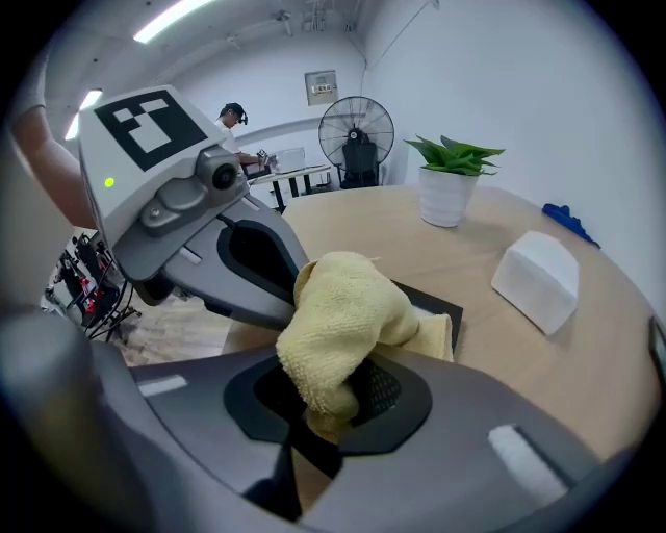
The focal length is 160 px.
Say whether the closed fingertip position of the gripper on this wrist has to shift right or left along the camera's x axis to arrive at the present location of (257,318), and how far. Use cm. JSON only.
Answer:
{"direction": "left", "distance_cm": 4.0}

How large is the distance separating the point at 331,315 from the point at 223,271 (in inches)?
2.62

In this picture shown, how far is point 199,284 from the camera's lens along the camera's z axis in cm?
6.8

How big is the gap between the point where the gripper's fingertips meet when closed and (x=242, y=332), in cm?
9.5

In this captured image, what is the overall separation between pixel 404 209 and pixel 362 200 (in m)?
0.124

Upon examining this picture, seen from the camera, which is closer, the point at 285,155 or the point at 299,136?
the point at 285,155

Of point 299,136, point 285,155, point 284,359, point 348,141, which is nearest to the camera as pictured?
point 284,359

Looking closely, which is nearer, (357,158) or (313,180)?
(357,158)

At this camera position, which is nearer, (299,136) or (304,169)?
(304,169)

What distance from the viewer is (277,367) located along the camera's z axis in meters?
0.062

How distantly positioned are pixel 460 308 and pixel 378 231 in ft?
0.595

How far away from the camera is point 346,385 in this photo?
0.067 metres

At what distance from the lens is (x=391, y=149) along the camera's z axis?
5.426 feet

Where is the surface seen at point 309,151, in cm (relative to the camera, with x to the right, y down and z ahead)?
(-41.1, -183.3, 229.0)

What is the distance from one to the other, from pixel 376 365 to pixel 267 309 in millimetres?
67

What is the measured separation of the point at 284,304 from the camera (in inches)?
3.78

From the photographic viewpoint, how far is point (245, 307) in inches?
3.17

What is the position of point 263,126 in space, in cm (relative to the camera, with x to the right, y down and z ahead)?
(-113.1, -217.1, 193.6)

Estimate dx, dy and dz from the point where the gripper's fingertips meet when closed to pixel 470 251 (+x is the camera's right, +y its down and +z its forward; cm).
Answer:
(21.0, -6.8, 8.4)

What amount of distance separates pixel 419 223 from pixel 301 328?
291 millimetres

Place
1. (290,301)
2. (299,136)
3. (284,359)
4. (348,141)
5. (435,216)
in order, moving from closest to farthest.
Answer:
(284,359) → (290,301) → (435,216) → (348,141) → (299,136)

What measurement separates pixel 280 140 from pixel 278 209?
122.4cm

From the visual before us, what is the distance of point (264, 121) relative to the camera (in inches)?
74.40

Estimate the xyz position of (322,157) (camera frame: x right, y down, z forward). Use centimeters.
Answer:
(-20.6, -175.5, 237.1)

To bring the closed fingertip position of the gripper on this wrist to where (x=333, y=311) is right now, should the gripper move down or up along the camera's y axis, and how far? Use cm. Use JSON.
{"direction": "up", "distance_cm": 3.0}

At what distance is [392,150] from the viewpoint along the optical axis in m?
1.631

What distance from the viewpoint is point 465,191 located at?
0.195 metres
